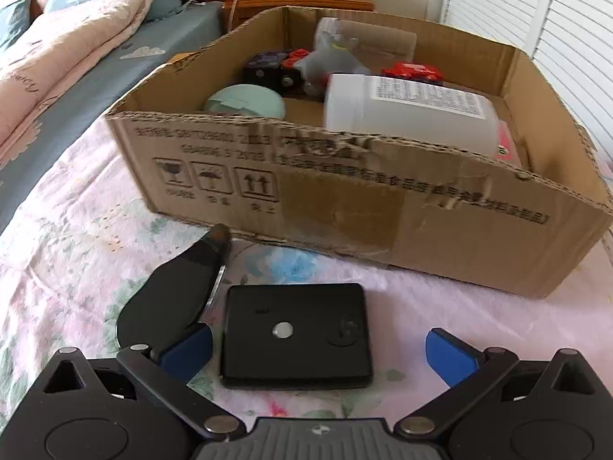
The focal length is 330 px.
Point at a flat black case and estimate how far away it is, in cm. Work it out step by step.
Pixel: (296, 334)
Edge pixels: (222, 338), (369, 335)
Size in pixels = √((369 - 222)² + (338 - 335)²) = 147 px
Actual size ≈ 6.7 cm
Distance from the camera = focal length · actual size / size in pixels = 330 · 6.7 / 147 = 15.0 cm
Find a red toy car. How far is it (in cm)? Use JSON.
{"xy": [414, 71], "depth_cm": 23.6}
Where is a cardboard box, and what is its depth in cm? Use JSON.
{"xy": [377, 209], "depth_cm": 14.0}
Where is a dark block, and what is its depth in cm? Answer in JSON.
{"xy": [265, 71], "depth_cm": 23.4}
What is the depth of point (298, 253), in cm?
18.0
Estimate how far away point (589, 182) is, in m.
0.12
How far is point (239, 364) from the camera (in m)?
0.14
